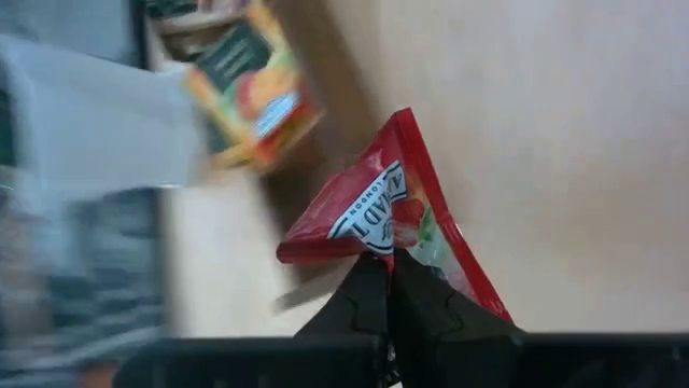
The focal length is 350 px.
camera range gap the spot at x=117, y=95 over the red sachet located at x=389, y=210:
201mm.
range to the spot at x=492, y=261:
173mm.
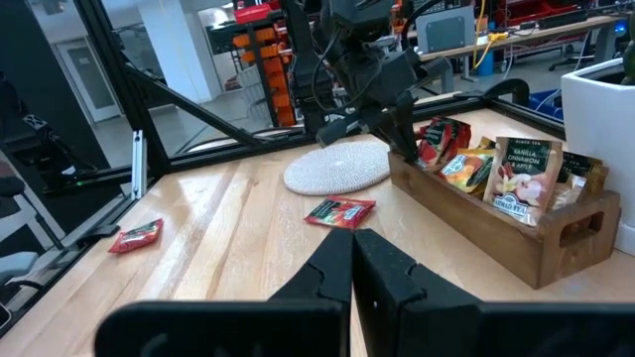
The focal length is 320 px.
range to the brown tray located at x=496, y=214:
281mm.
